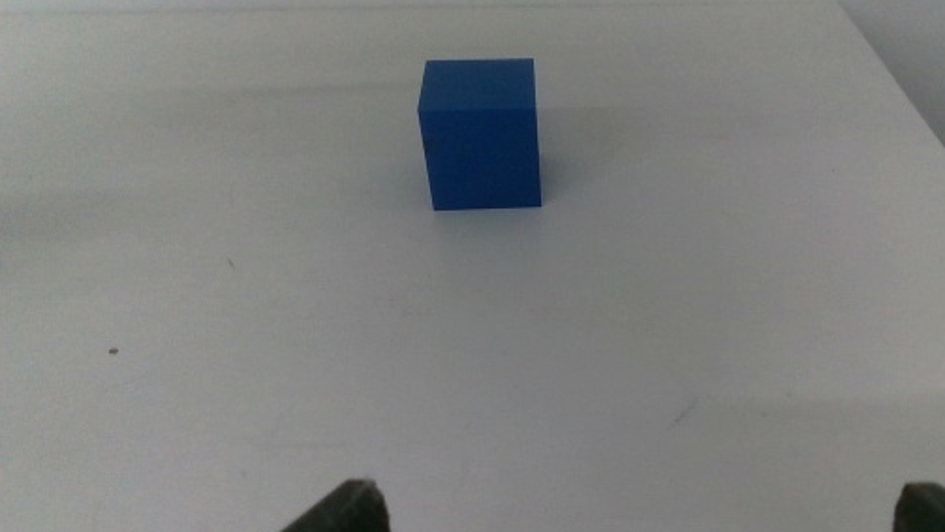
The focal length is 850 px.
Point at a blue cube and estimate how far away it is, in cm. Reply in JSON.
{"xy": [483, 134], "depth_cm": 37.1}
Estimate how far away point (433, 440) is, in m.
0.284
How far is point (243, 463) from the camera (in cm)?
27.7
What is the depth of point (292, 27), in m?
0.569
